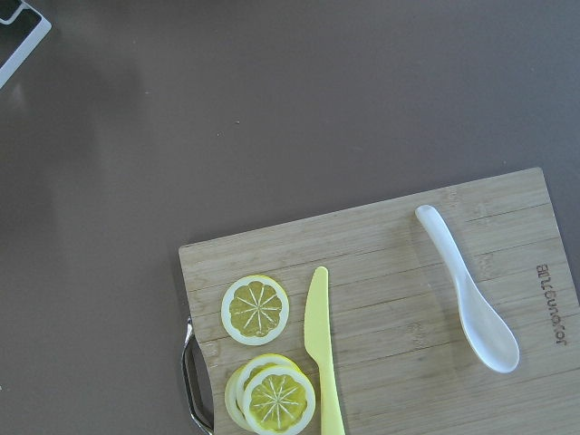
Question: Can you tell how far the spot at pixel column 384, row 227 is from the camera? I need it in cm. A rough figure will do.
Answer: 37

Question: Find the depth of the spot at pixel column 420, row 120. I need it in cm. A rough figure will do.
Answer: 39

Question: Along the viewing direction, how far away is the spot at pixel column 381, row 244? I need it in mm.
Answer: 367

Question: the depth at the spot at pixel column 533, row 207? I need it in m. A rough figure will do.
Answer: 0.37

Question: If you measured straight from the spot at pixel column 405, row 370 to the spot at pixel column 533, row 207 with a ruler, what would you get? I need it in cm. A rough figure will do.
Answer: 18

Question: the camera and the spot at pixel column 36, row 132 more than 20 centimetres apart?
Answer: Yes

